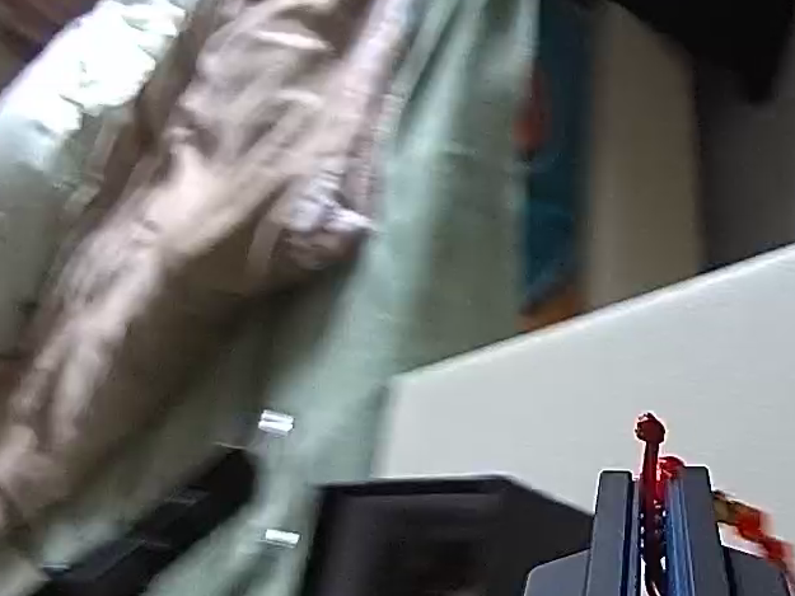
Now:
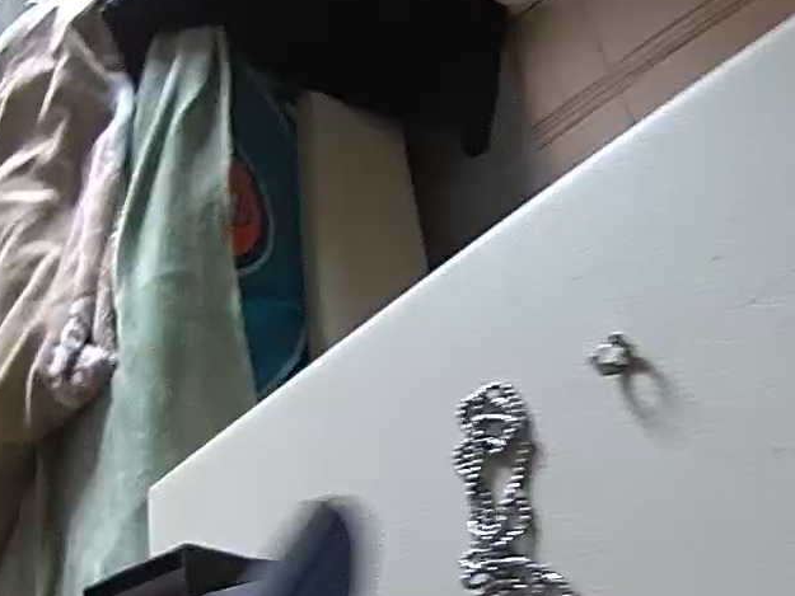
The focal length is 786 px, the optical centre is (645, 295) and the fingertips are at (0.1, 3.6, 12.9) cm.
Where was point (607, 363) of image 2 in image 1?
out of view
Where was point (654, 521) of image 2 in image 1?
out of view
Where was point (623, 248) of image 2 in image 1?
out of view
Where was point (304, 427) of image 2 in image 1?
[637, 361]
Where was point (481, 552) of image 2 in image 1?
out of view
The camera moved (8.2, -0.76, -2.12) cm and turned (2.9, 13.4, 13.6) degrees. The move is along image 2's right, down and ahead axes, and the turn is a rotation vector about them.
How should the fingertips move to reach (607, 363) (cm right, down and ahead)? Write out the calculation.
Same point in image 1: out of view, so can't triangulate
Depth ≈ 23.2 cm
Right of the camera = (x − centre x) × depth / focal length = (607 − 645) × 23.2 / 786 = -1.1 cm
Down from the camera = (y − centre y) × depth / focal length = (363 − 295) × 23.2 / 786 = 2.0 cm
Offset = (right, down, depth) − fingertips = (-1.1, 2.0, 23.2) − (0.1, 3.6, 12.9) = (-1.2, -1.6, 10.3) cm
Between the fingers? no
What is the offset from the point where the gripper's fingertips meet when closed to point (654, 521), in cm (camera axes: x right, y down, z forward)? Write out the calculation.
Same point in image 1: out of view, so can't triangulate
Depth ≈ 21.1 cm
Right of the camera ≈ 0.2 cm
Down from the camera ≈ 6.3 cm
Offset = (right, down, depth) − fingertips = (0.2, 6.3, 21.1) − (0.1, 3.6, 12.9) = (0.1, 2.7, 8.2) cm
Between the fingers? no
